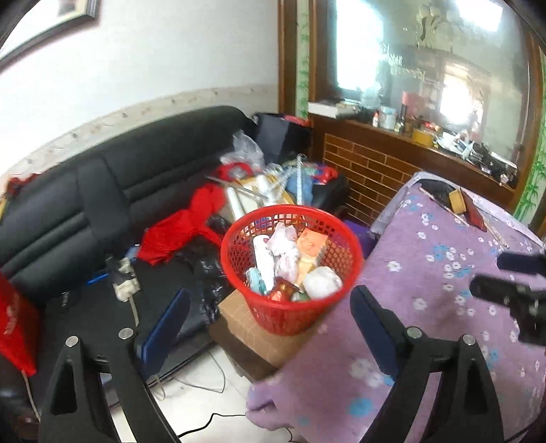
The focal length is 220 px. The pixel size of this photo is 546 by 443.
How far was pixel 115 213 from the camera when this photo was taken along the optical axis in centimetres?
76.0

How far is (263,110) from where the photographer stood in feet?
4.95

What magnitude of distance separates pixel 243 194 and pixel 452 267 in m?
0.82

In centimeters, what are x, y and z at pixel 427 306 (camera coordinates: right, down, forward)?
(23.9, 12.9, 25.1)

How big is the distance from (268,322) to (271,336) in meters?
0.07

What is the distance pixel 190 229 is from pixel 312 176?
646 mm

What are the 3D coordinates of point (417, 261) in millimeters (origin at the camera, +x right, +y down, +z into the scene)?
(265, 71, 327)

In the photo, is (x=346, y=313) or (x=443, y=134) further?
(x=443, y=134)

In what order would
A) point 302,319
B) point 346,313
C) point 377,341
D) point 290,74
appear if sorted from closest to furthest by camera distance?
point 377,341, point 346,313, point 302,319, point 290,74

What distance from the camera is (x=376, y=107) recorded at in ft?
3.05

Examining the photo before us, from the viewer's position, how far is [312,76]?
41.25 inches

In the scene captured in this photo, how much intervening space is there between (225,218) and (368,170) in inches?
29.75

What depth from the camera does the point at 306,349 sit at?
0.22 metres

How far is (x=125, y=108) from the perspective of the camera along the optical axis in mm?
834

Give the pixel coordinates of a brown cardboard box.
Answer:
(247, 326)

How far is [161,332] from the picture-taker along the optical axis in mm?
72

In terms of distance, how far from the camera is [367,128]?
939 millimetres

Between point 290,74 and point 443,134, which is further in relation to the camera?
point 290,74
